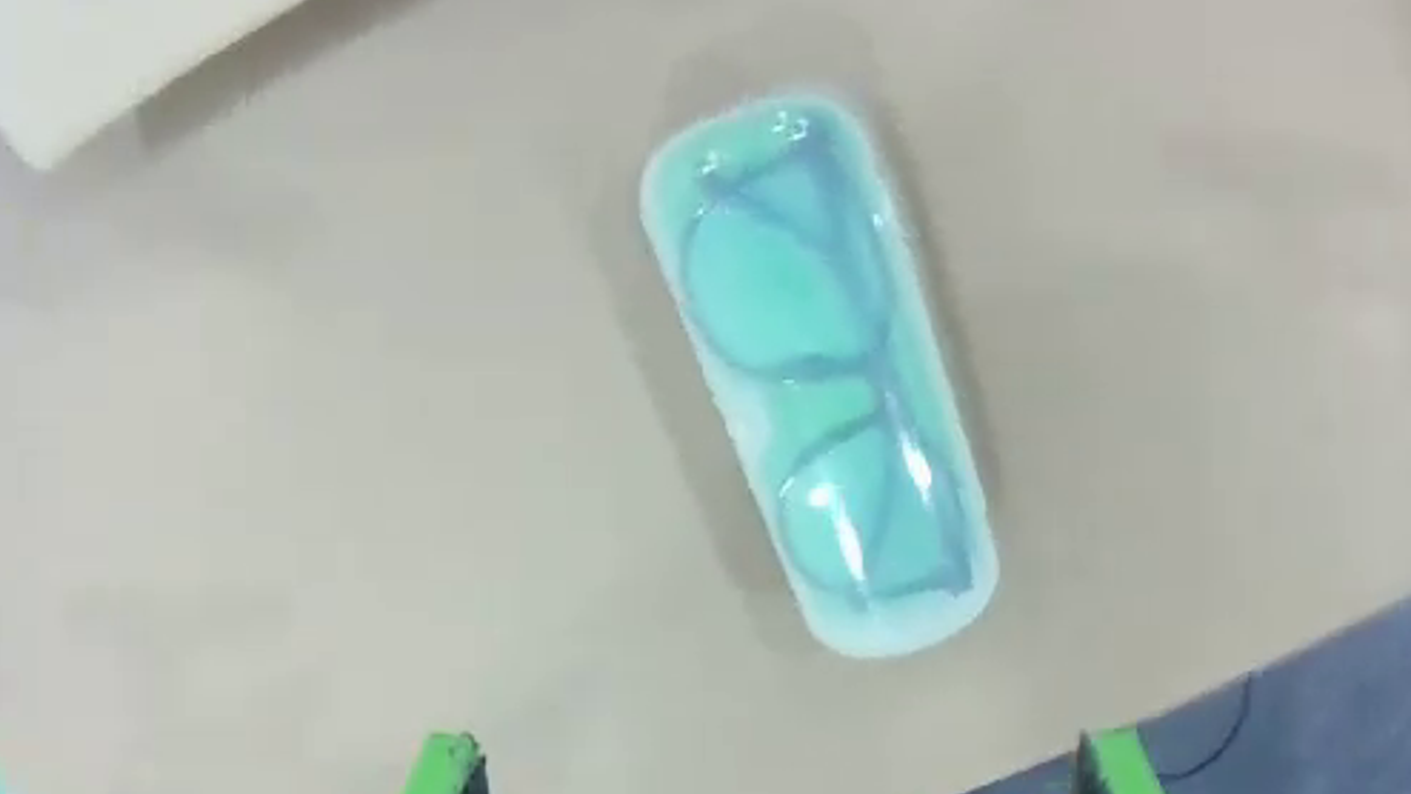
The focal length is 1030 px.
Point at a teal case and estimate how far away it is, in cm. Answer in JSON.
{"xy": [784, 252], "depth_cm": 25.5}
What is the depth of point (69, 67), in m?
0.189
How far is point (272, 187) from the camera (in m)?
0.253
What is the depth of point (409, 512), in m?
0.298
